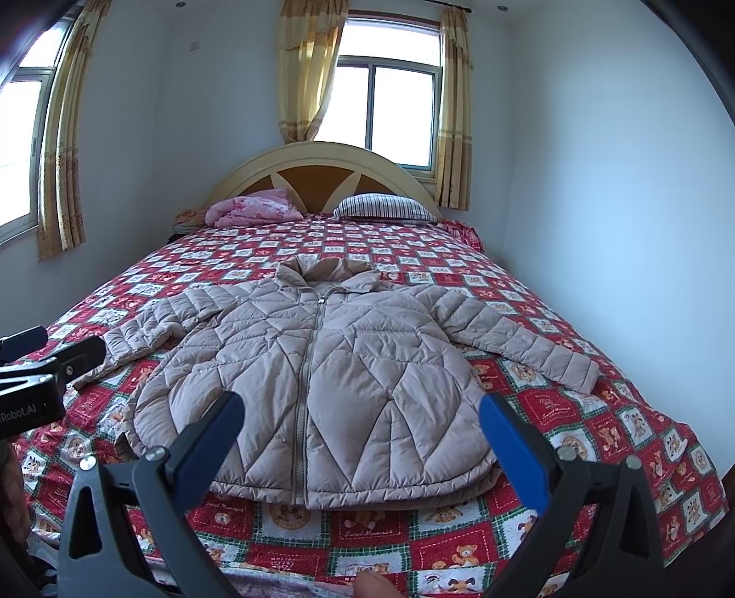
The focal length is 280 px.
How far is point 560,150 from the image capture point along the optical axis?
1108 millimetres

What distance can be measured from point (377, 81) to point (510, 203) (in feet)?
4.46

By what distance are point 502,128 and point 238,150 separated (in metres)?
1.93

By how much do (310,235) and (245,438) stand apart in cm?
110.0

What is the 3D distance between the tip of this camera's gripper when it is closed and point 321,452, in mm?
160

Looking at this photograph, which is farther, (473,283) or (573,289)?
(573,289)

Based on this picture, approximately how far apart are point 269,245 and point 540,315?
0.99 m

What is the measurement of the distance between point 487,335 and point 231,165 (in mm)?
2027

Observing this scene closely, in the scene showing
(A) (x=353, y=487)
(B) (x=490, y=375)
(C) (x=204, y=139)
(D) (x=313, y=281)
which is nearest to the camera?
(A) (x=353, y=487)

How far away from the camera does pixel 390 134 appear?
1789 mm

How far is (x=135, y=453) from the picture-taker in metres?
0.21

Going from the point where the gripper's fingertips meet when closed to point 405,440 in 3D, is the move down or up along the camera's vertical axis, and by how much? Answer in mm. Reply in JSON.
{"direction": "down", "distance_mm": 90}

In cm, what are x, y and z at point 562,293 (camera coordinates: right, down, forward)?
(115.5, -13.5, 131.1)

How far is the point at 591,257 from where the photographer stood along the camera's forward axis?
105.6 centimetres

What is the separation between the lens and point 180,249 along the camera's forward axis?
3.355 feet

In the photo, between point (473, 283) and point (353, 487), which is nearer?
point (353, 487)

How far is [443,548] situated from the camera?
0.20 meters

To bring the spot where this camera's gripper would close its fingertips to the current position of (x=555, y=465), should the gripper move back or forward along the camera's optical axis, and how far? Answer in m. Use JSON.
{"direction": "back", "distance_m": 0.065}

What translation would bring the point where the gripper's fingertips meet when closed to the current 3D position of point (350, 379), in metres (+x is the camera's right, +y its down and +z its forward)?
(-0.013, 0.040, 0.211)

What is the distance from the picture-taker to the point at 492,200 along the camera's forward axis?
181.7cm

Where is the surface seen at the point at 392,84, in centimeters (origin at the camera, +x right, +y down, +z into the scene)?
(24.6, -175.7, 159.9)

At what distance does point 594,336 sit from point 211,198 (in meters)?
2.57

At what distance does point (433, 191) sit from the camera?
5.931 feet

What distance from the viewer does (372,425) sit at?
0.932ft

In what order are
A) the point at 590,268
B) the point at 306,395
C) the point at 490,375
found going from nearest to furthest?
1. the point at 306,395
2. the point at 490,375
3. the point at 590,268

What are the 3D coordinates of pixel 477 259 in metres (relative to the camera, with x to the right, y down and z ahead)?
(0.475, -0.234, 1.064)

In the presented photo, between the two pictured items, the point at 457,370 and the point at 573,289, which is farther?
the point at 573,289
